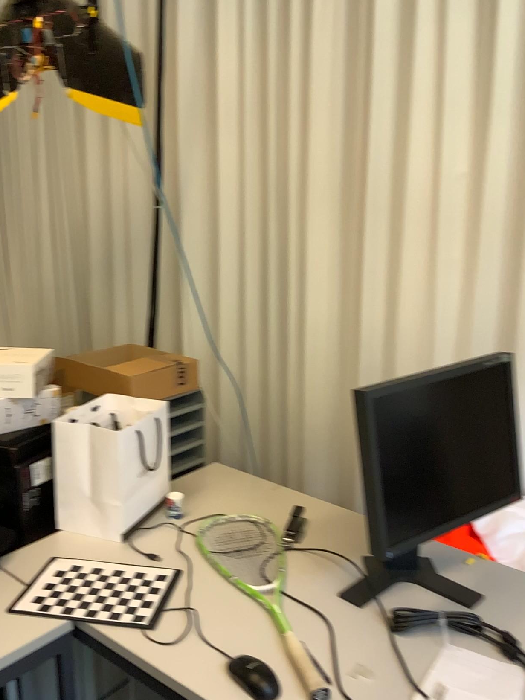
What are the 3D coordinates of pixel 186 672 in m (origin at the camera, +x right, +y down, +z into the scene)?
(-0.14, 0.59, 1.26)

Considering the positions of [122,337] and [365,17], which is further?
[122,337]

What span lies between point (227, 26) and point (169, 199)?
603mm

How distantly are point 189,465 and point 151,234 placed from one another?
903mm

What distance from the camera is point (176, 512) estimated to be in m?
1.89

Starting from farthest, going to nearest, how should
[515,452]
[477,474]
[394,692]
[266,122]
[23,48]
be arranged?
[266,122]
[515,452]
[23,48]
[477,474]
[394,692]

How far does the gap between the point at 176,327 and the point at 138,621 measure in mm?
1315

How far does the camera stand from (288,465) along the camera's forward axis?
237cm

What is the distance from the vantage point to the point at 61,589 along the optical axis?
4.93ft

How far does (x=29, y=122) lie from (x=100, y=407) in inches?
63.5

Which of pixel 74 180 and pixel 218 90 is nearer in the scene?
pixel 218 90

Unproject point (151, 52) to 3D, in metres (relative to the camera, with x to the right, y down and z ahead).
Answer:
(-0.39, -1.05, 2.38)

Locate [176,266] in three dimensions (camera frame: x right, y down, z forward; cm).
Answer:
(-31, -30, 243)

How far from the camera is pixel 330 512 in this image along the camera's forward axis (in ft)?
6.22

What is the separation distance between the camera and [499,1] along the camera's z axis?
168cm

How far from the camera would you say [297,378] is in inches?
88.8

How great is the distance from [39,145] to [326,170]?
1450mm

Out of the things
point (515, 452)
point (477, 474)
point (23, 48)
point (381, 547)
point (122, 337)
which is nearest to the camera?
point (381, 547)

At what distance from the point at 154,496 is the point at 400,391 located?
2.60ft

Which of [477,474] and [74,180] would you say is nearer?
[477,474]

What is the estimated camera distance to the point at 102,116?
184 cm

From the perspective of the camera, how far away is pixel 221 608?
146 cm

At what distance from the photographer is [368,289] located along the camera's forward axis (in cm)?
204
